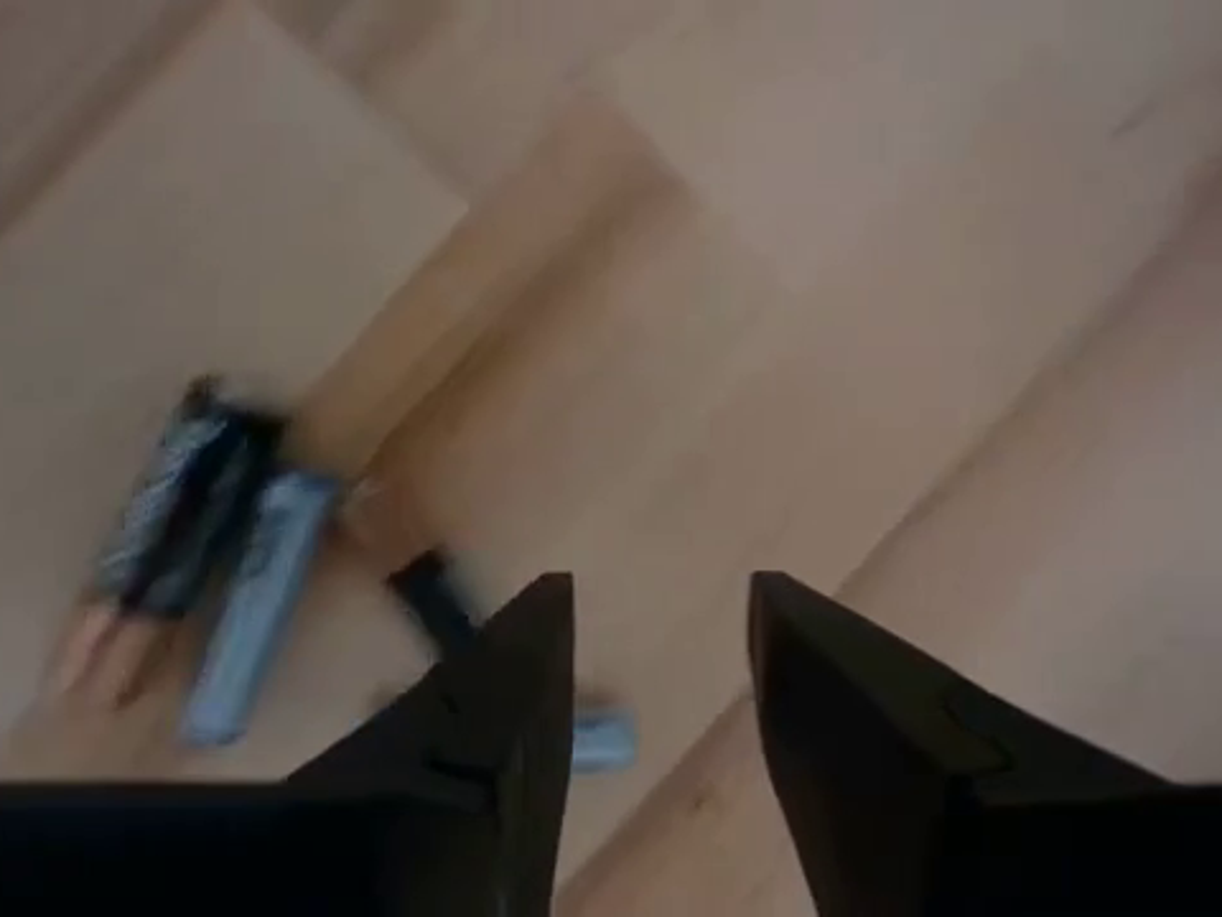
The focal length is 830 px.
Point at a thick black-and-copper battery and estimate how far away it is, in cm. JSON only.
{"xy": [212, 457], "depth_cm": 11.0}
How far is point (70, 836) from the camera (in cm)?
3.5
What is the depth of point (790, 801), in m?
0.090
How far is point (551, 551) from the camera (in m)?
0.133
